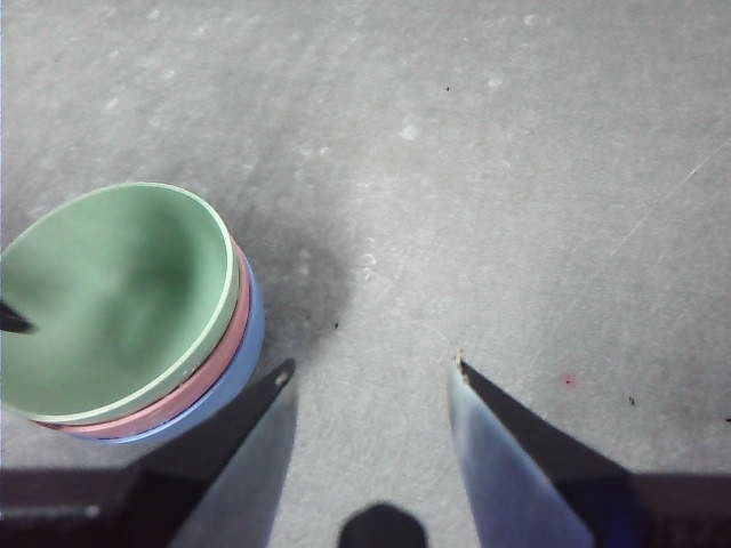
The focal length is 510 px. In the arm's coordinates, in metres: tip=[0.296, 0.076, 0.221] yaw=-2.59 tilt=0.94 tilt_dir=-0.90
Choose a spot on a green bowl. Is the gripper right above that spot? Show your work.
Green bowl: at (109, 297)
Where the gripper would land: (423, 501)
Error right in the image ~ -0.215 m
Error up in the image ~ 0.129 m
Image right, in the arm's axes = (cos(yaw), sin(yaw)) = (cos(-2.59), sin(-2.59)) = (-0.852, -0.524)
Image up, in the arm's axes = (-sin(yaw), cos(yaw)) = (0.524, -0.852)
Move = error right * image right + error up * image up = -0.215 * (-0.852, -0.524) + 0.129 * (0.524, -0.852) = (0.251, 0.003) m
New position = tip + move = (0.296, 0.076) + (0.251, 0.003) = (0.547, 0.079) m
Distance to move = sqrt(0.251**2 + 0.003**2) = 0.251 m
Lined up (within 0.02 m)? 0.251 >= 0.02, so no
